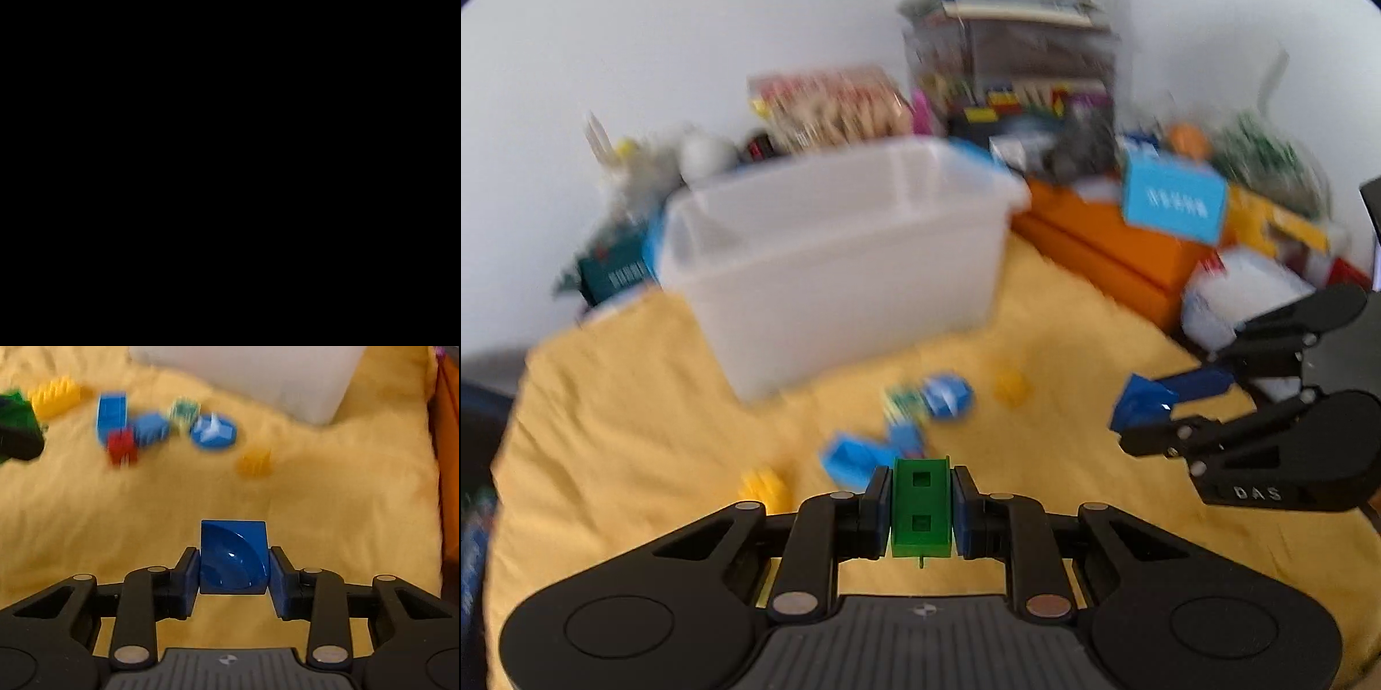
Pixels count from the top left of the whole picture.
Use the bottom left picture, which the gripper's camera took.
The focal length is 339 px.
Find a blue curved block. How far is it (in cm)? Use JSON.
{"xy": [233, 558], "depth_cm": 13.3}
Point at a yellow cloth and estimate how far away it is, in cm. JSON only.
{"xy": [328, 499], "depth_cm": 24.7}
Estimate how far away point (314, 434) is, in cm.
30.5
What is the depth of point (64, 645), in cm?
5.3
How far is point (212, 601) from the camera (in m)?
0.187
